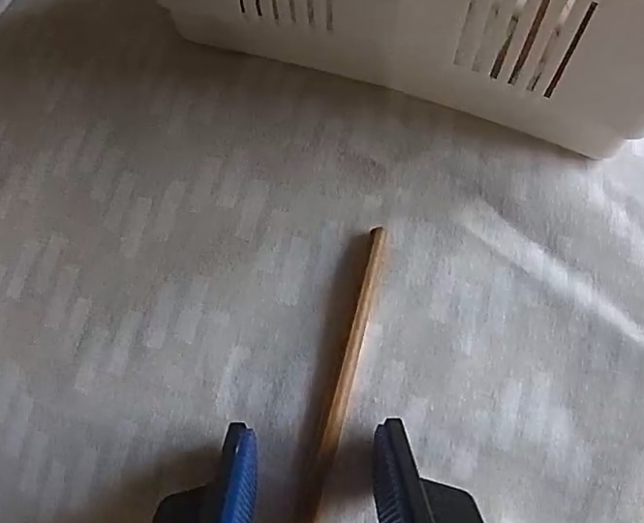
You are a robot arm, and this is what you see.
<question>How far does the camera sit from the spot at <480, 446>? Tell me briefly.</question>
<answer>Seen from the camera, the spot at <480, 446> lies at a depth of 125mm.</answer>
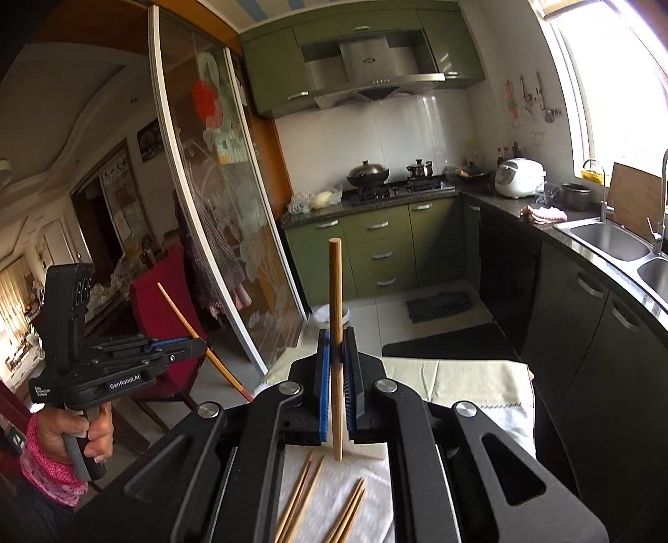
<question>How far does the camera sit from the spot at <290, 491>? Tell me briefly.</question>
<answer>Seen from the camera, the spot at <290, 491> lies at a depth of 308mm.</answer>
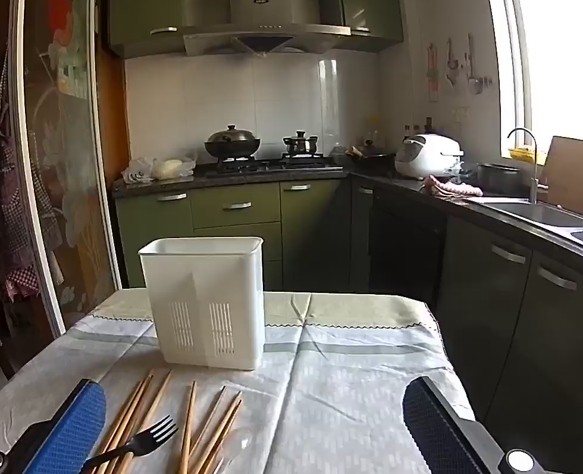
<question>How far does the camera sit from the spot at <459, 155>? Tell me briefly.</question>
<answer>Seen from the camera, the spot at <459, 155> lies at a depth of 1603mm.</answer>
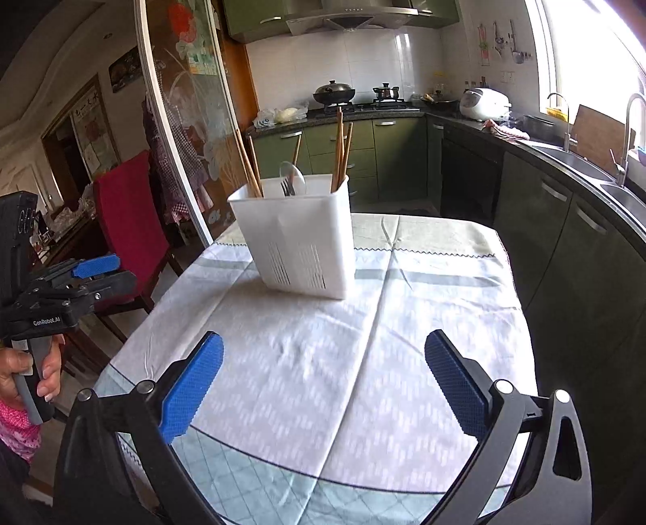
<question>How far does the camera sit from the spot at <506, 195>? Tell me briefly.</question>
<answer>Seen from the camera, the spot at <506, 195> lies at a depth of 786mm.</answer>
